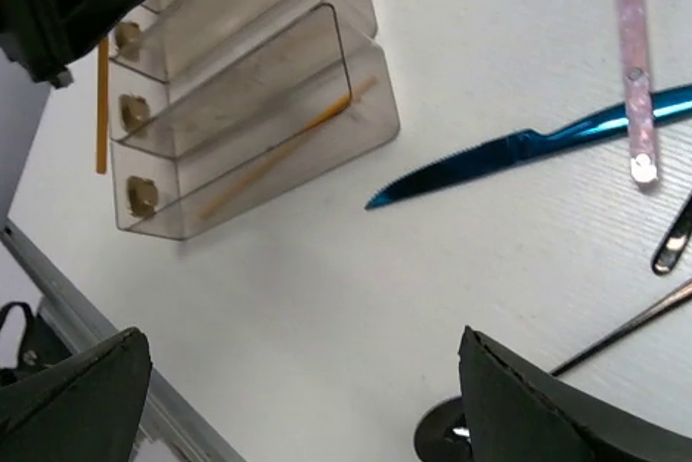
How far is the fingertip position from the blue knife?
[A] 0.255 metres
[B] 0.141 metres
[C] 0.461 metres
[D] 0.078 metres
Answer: A
